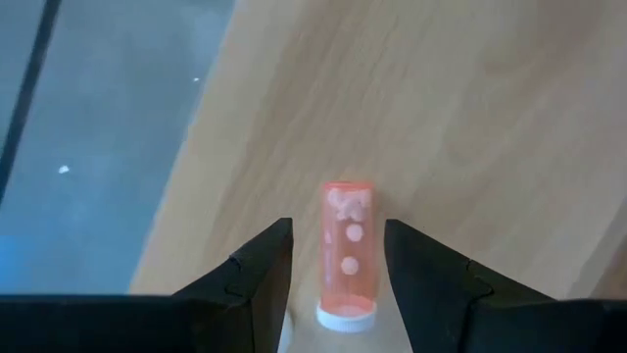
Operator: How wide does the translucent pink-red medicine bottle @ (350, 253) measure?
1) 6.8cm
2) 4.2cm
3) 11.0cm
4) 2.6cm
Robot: 4) 2.6cm
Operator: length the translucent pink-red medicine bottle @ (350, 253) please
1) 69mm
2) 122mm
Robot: 1) 69mm
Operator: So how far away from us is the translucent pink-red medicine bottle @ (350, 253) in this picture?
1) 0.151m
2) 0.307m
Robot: 1) 0.151m
